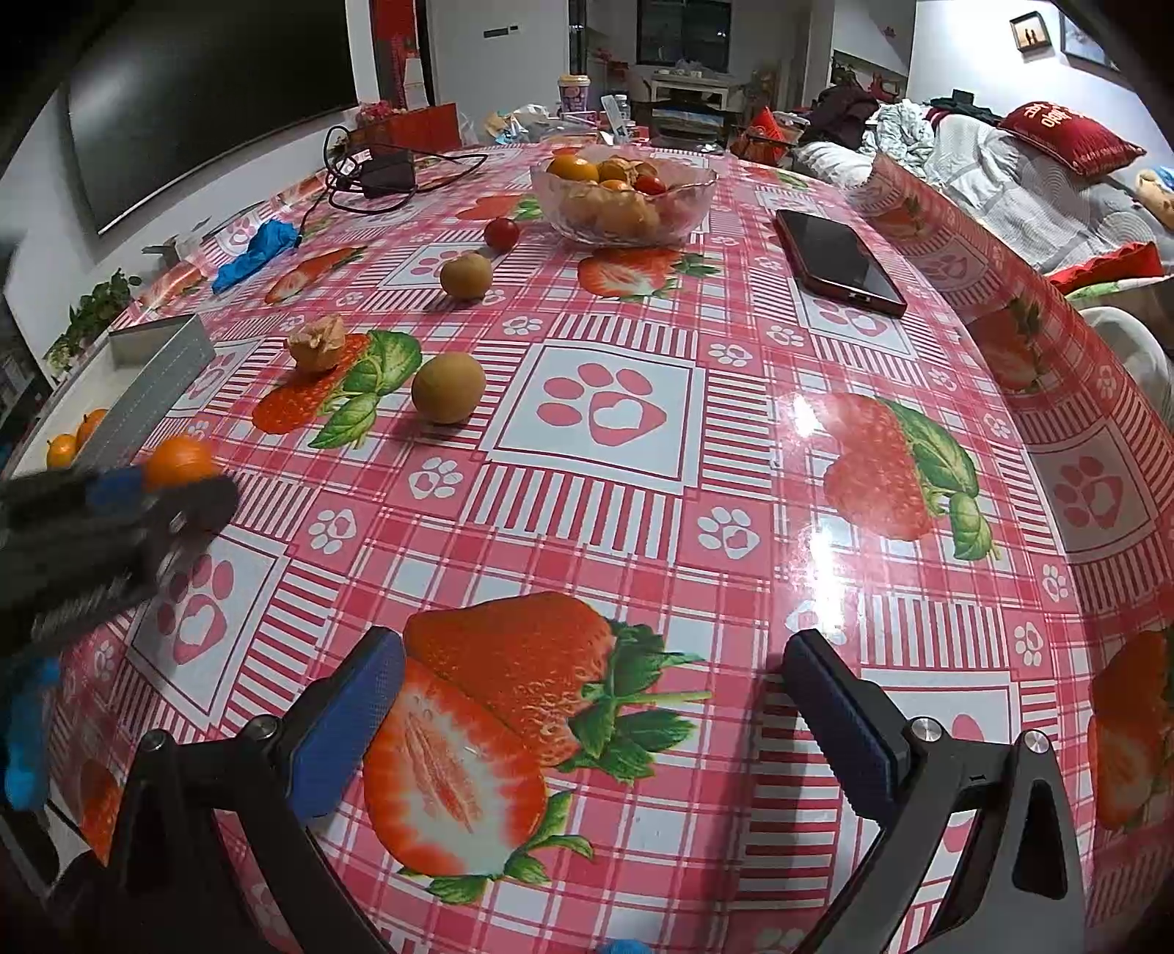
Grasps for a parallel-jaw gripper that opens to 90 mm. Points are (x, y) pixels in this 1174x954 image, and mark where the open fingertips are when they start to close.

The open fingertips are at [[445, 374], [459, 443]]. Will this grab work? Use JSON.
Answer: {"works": true}

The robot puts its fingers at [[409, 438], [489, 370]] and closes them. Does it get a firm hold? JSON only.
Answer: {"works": true}

